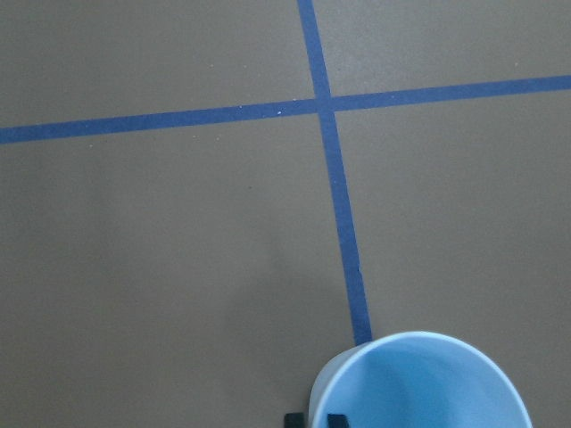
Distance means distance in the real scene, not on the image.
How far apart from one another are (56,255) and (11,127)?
8.5cm

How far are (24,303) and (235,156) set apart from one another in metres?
0.141

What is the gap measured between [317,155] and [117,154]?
11.8cm

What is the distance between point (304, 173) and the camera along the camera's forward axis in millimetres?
246

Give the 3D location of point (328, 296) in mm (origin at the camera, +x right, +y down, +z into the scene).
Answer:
(24, 45, 231)

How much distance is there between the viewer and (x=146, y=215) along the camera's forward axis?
23.6 centimetres

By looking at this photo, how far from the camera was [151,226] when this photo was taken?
0.235m

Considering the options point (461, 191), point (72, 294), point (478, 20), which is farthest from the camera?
point (478, 20)

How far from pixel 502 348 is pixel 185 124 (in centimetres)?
22.3

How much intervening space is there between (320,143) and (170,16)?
12.8cm

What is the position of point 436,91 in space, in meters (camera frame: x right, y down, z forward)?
(0.096, -0.079, 0.262)

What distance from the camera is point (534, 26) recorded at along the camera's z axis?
0.909ft

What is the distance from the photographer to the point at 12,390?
21.3cm

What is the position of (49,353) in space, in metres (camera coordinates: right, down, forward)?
(-0.124, 0.073, 0.218)

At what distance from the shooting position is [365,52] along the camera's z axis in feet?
0.876

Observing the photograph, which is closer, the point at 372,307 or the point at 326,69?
the point at 372,307

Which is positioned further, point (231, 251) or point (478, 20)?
point (478, 20)

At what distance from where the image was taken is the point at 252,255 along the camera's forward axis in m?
0.234

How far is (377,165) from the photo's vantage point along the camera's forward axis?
25.0 cm

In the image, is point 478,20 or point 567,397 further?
point 478,20

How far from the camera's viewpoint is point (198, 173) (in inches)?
9.57

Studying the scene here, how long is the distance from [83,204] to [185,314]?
8.6 centimetres

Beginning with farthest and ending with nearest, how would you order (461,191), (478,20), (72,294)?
1. (478,20)
2. (461,191)
3. (72,294)
